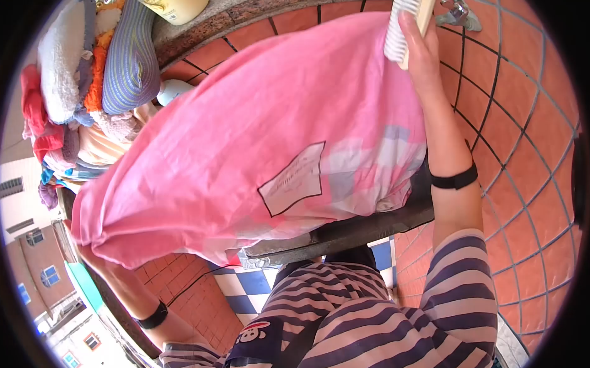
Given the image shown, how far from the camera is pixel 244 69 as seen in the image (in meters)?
0.15

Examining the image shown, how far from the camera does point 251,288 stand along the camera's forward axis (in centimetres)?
142.5

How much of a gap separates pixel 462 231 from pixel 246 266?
1.861 feet

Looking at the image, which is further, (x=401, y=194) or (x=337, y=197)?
(x=401, y=194)

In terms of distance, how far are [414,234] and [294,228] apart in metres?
0.86

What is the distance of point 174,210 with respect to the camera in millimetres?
234

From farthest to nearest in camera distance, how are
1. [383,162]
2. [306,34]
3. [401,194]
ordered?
[401,194]
[383,162]
[306,34]

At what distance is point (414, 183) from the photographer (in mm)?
560

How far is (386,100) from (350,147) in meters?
0.12

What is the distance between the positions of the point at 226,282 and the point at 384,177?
1.51 meters

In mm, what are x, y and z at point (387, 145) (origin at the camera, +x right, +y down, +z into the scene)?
(214, -89, 403)

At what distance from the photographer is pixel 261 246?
0.52m

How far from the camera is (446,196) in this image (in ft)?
0.69

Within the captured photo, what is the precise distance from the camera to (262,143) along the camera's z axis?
0.24 m

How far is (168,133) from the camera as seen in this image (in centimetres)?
15.1

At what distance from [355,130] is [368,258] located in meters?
0.43

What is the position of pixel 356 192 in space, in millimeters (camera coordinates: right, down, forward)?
(165, 24, 499)

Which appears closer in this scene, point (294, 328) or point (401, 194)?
point (294, 328)

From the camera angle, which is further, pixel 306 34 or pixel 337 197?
pixel 337 197

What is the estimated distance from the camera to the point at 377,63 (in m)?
0.23

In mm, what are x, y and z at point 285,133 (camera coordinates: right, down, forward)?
(-13, -66, 245)

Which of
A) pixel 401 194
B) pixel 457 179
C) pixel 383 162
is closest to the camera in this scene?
pixel 457 179

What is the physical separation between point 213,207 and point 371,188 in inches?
15.99
